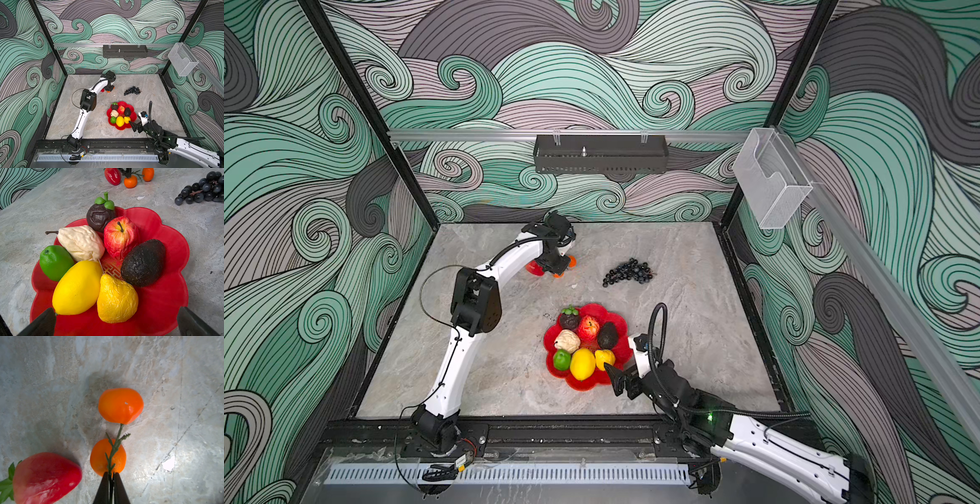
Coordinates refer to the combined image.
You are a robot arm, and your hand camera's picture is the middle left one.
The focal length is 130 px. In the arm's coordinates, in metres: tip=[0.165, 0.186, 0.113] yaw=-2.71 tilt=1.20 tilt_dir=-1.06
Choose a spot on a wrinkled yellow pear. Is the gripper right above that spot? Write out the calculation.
Wrinkled yellow pear: at (117, 300)
Where the gripper would land: (127, 330)
Error right in the image: about -0.009 m
Error up in the image: about 0.028 m
Image right, in the arm's axes = (cos(yaw), sin(yaw)) = (cos(-2.71), sin(-2.71)) = (-0.908, -0.418)
Image up, in the arm's axes = (-sin(yaw), cos(yaw)) = (0.418, -0.908)
Move = error right * image right + error up * image up = -0.009 * (-0.908, -0.418) + 0.028 * (0.418, -0.908) = (0.020, -0.022) m
Target = tip + move = (0.165, 0.186) + (0.020, -0.022) = (0.185, 0.164) m
Length of the move = sqrt(0.020^2 + (-0.022)^2) = 0.030 m
Lined up (within 0.02 m)? 0.030 >= 0.02, so no
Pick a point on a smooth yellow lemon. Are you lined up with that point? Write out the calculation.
Smooth yellow lemon: at (77, 287)
Where the gripper would land: (127, 330)
Error right in the image: about -0.063 m
Error up in the image: about 0.047 m
Image right, in the arm's axes = (cos(yaw), sin(yaw)) = (cos(-2.71), sin(-2.71)) = (-0.908, -0.418)
Image up, in the arm's axes = (-sin(yaw), cos(yaw)) = (0.418, -0.908)
Move = error right * image right + error up * image up = -0.063 * (-0.908, -0.418) + 0.047 * (0.418, -0.908) = (0.077, -0.016) m
Target = tip + move = (0.165, 0.186) + (0.077, -0.016) = (0.242, 0.170) m
Length of the move = sqrt(0.077^2 + (-0.016)^2) = 0.079 m
Lined up (within 0.02 m)? 0.079 >= 0.02, so no
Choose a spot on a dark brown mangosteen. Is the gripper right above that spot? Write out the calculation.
Dark brown mangosteen: at (100, 217)
Where the gripper would land: (127, 330)
Error right in the image: about -0.034 m
Error up in the image: about 0.164 m
Image right, in the arm's axes = (cos(yaw), sin(yaw)) = (cos(-2.71), sin(-2.71)) = (-0.908, -0.418)
Image up, in the arm's axes = (-sin(yaw), cos(yaw)) = (0.418, -0.908)
Move = error right * image right + error up * image up = -0.034 * (-0.908, -0.418) + 0.164 * (0.418, -0.908) = (0.099, -0.135) m
Target = tip + move = (0.165, 0.186) + (0.099, -0.135) = (0.264, 0.051) m
Length of the move = sqrt(0.099^2 + (-0.135)^2) = 0.167 m
Lined up (within 0.02 m)? 0.167 >= 0.02, so no
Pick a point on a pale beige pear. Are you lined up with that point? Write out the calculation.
Pale beige pear: at (81, 243)
Where the gripper would land: (127, 330)
Error right in the image: about -0.068 m
Error up in the image: about 0.120 m
Image right, in the arm's axes = (cos(yaw), sin(yaw)) = (cos(-2.71), sin(-2.71)) = (-0.908, -0.418)
Image up, in the arm's axes = (-sin(yaw), cos(yaw)) = (0.418, -0.908)
Move = error right * image right + error up * image up = -0.068 * (-0.908, -0.418) + 0.120 * (0.418, -0.908) = (0.112, -0.081) m
Target = tip + move = (0.165, 0.186) + (0.112, -0.081) = (0.277, 0.105) m
Length of the move = sqrt(0.112^2 + (-0.081)^2) = 0.138 m
Lined up (within 0.02 m)? 0.138 >= 0.02, so no
